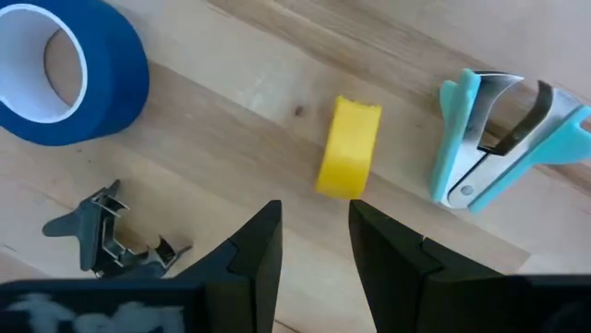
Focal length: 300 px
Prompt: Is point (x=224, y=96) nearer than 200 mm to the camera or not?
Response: Yes.

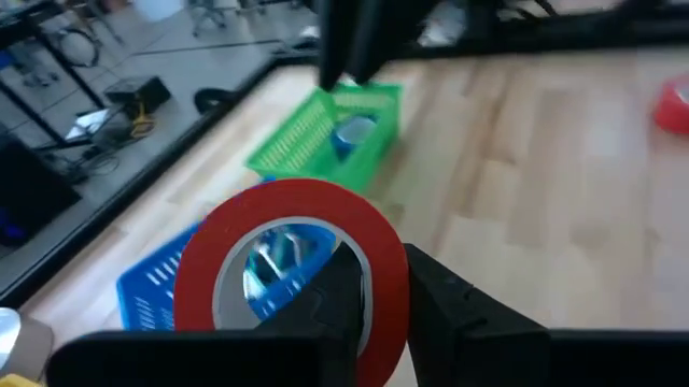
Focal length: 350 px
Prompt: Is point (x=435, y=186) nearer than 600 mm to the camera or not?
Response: Yes.

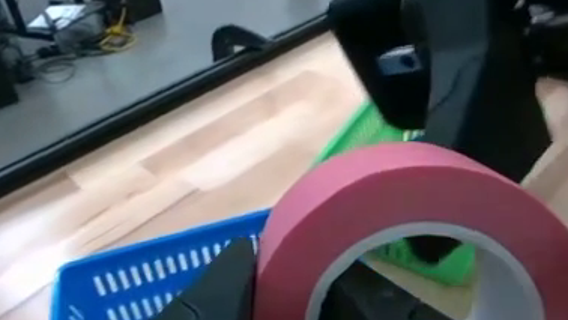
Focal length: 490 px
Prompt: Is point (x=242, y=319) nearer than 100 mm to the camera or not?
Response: Yes.

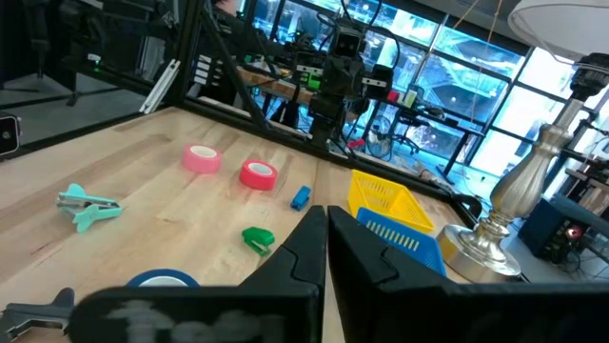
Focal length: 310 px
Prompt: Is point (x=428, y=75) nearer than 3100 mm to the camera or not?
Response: No.

